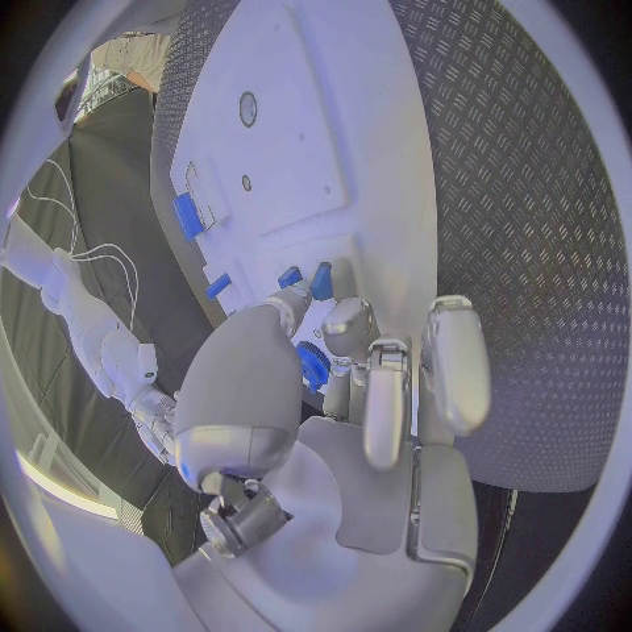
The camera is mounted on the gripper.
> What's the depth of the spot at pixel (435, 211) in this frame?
Approximately 75 mm.
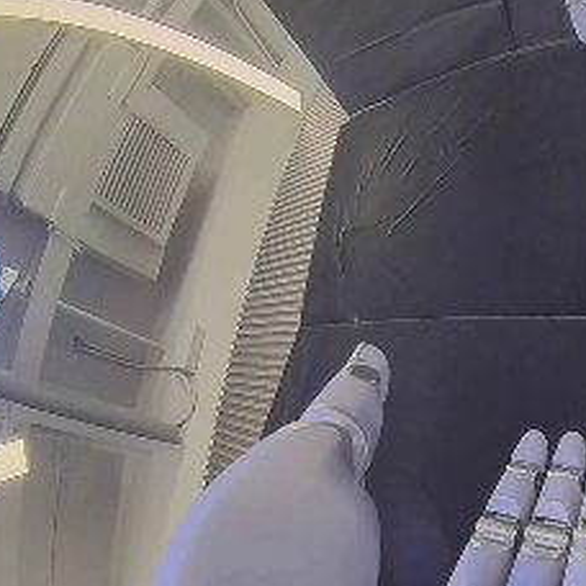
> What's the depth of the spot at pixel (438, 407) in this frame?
Approximately 681 mm.
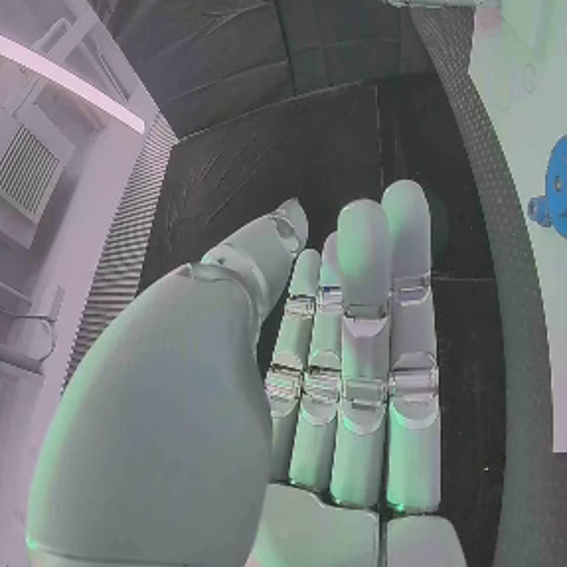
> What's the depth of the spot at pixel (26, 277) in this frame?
Approximately 1389 mm.
